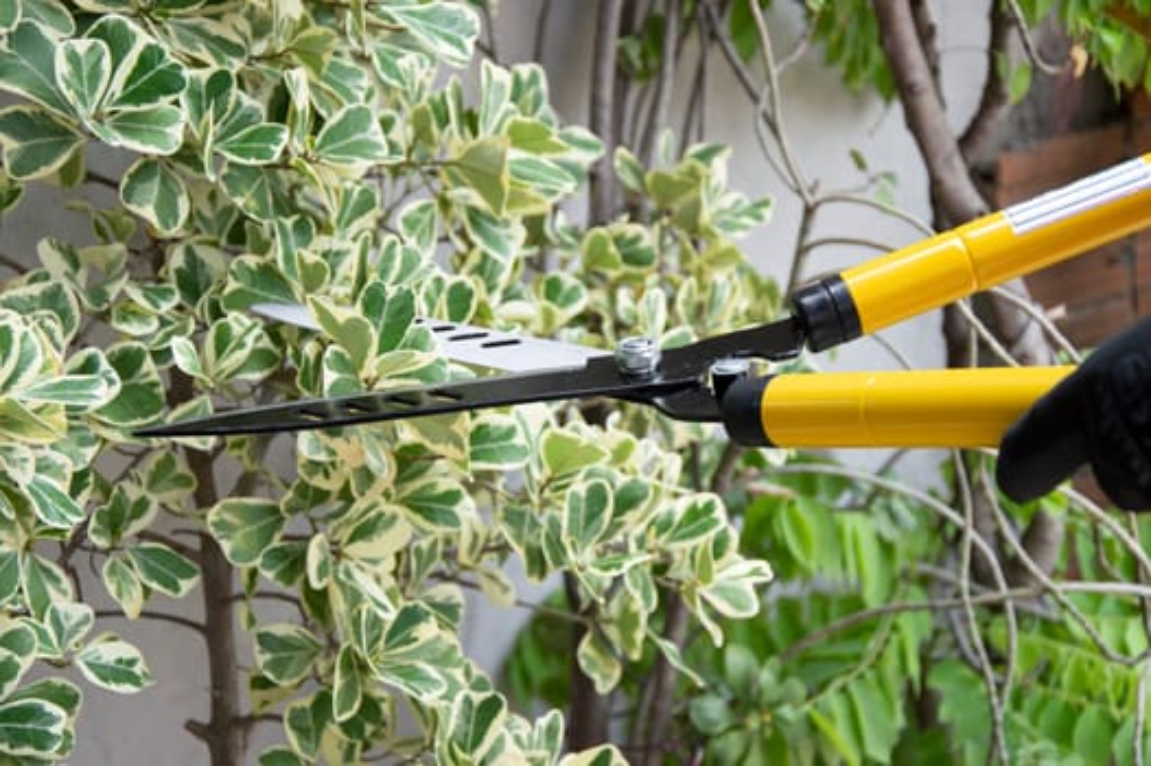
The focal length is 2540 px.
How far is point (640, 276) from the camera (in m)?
1.667
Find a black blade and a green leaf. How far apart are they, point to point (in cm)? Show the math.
Black blade: pixel (497, 392), depth ~ 110.2 cm
Green leaf: pixel (138, 66), depth ~ 126.4 cm
Offset in the image plane ~ 24.5 cm
Depth offset = 126.4 - 110.2 = 16.2 cm
Total distance = sqrt(offset in the image plane**2 + depth offset**2) = sqrt(24.5**2 + 16.2**2) = 29.4 cm
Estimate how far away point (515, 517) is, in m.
1.460
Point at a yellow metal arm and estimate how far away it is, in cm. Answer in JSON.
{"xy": [885, 408], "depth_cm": 96.9}
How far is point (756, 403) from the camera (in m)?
1.002
